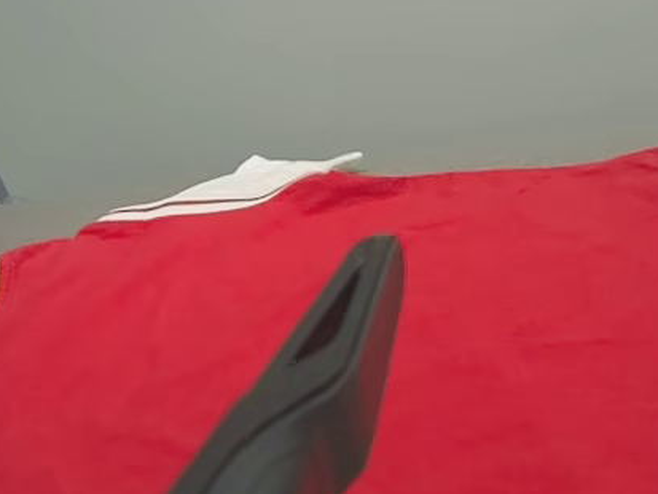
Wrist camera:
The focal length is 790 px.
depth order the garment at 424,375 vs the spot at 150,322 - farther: The spot at 150,322.
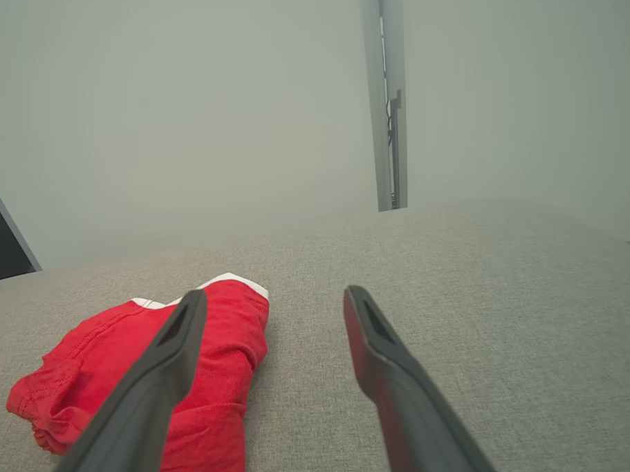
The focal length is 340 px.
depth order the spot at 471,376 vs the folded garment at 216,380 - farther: The spot at 471,376.
